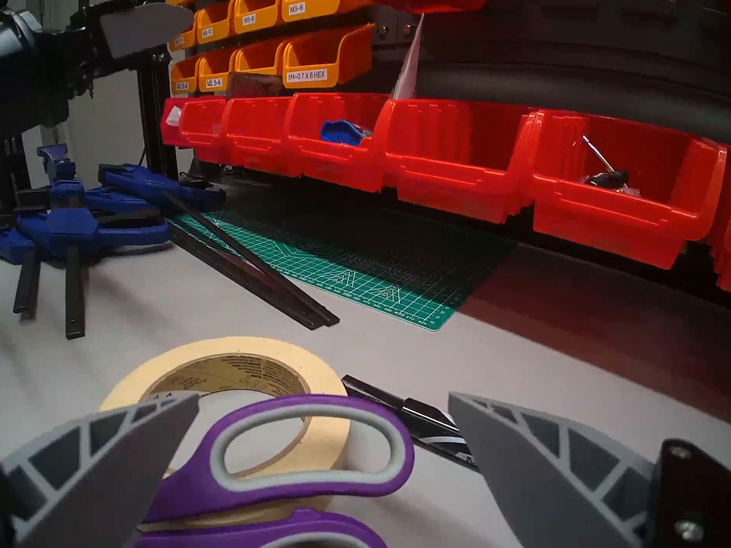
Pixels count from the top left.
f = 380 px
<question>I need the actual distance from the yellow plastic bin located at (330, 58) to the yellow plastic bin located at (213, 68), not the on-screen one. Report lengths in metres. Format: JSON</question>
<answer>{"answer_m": 0.217}</answer>
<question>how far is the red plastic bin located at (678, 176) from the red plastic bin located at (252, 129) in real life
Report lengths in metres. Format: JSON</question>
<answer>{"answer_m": 0.398}</answer>
